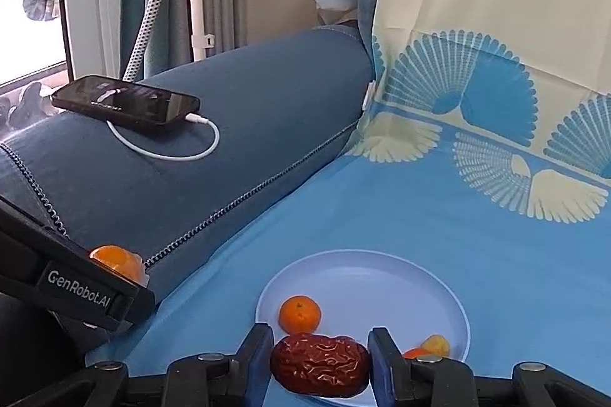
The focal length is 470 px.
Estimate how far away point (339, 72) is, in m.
0.71
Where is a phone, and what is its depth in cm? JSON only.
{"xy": [142, 109], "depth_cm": 43.9}
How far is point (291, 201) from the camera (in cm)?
59.7
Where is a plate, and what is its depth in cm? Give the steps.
Location: (361, 289)
Opposite edges: (263, 290), (463, 309)
Size in the image = sqrt((463 - 263)^2 + (309 - 290)^2) = 201 px
Real size ≈ 19.7 cm
Depth = focal length * real size / size in the image = 470 * 19.7 / 201 = 46.1 cm
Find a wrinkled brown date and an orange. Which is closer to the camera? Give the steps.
Wrinkled brown date: at (306, 362), depth ≈ 13.0 cm
Orange: at (299, 315), depth ≈ 42.1 cm
Depths: 13.0 < 42.1
Closer to the camera: wrinkled brown date
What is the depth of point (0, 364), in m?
0.30
